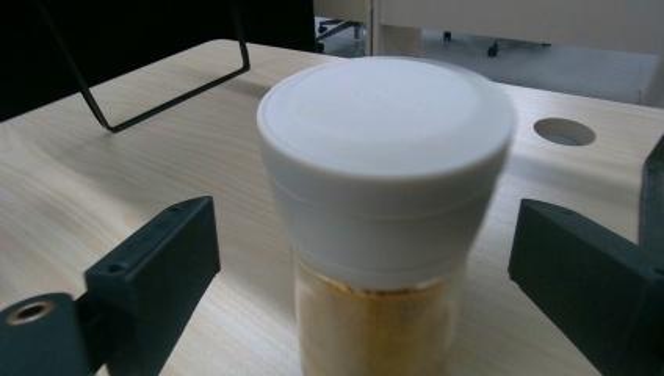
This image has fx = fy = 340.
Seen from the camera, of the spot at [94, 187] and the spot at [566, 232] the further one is the spot at [94, 187].
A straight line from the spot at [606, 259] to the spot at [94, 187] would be 0.38 meters long.
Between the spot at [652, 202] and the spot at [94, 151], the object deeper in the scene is the spot at [94, 151].
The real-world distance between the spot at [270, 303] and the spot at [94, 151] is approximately 0.29 meters.
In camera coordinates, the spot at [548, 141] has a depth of 0.34 meters.
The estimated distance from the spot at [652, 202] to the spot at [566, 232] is 0.27 meters.
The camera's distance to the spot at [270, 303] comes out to 0.22 meters.
